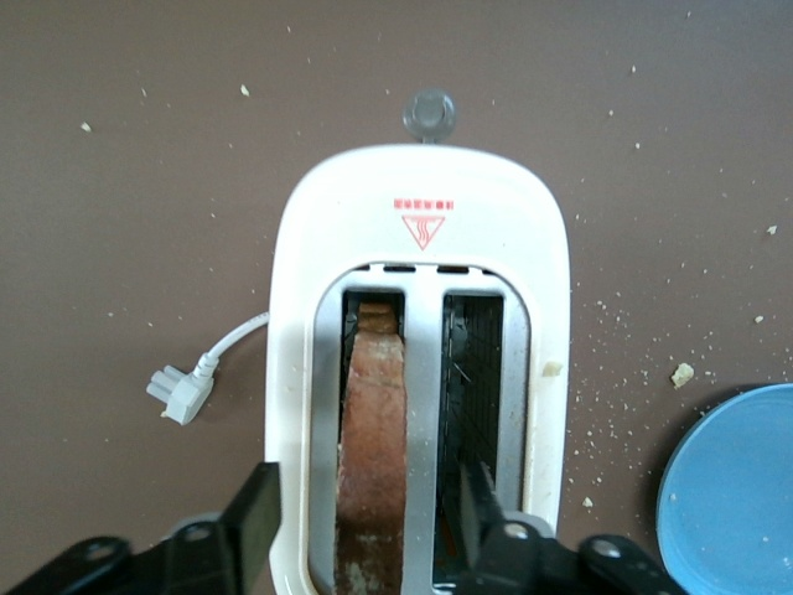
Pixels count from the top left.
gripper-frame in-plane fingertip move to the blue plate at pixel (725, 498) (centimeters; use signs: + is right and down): 26.4, 10.9
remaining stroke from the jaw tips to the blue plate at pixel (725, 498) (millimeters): 199
